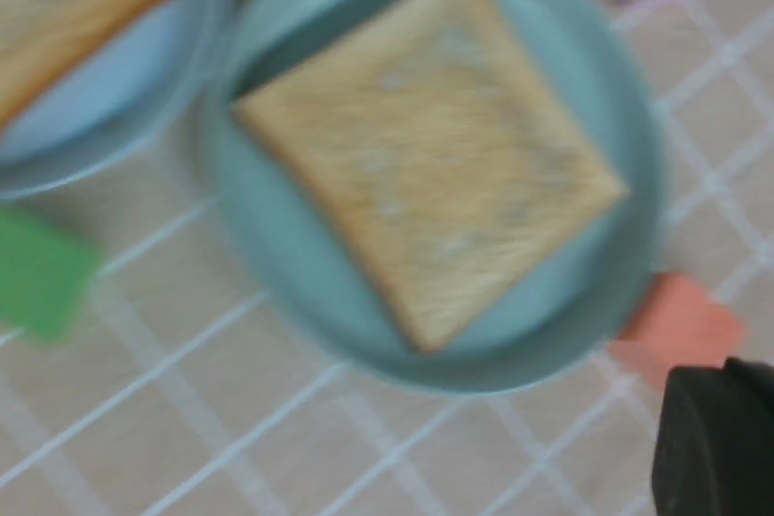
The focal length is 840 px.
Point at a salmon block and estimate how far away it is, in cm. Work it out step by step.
Pixel: (676, 327)
Opposite edges: (648, 382), (710, 294)
Span in the image = √((710 - 648)² + (382 - 294)²) = 108 px
Physical span ≈ 4.4 cm
Depth = focal length · physical span / span in the image = 840 · 4.4 / 108 = 34.2 cm
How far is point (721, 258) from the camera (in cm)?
37.8
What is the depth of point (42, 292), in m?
0.269
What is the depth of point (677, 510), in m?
0.104
